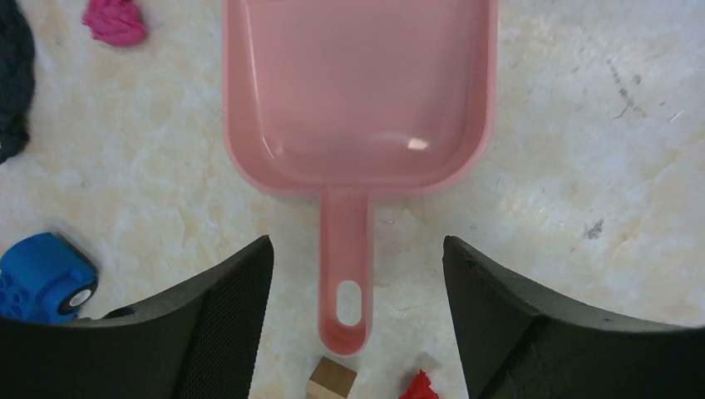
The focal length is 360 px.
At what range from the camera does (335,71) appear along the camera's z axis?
203mm

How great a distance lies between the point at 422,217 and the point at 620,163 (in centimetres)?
10.1

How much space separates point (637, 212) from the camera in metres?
0.176

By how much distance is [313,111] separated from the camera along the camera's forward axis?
21.0cm

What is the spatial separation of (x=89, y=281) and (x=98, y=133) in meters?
0.107

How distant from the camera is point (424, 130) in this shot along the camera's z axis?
195 millimetres

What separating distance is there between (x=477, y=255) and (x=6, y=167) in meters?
0.355

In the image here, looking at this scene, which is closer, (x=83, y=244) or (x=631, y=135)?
(x=631, y=135)

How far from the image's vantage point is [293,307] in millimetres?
233

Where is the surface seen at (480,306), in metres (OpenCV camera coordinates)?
(0.035, 0.031, 0.103)

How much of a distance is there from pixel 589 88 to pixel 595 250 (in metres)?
0.082

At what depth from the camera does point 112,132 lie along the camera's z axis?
0.248m

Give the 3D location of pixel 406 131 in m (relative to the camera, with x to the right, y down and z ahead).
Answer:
(0.027, -0.037, 0.198)

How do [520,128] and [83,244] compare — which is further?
[83,244]

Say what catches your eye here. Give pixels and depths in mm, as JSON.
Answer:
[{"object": "small wooden block", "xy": [332, 381], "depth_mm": 216}, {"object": "pink dustpan", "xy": [357, 91], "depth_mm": 201}]

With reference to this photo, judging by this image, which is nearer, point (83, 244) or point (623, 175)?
point (623, 175)

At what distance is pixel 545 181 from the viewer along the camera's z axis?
18.4 cm

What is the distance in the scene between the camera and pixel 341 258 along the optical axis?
7.15 inches
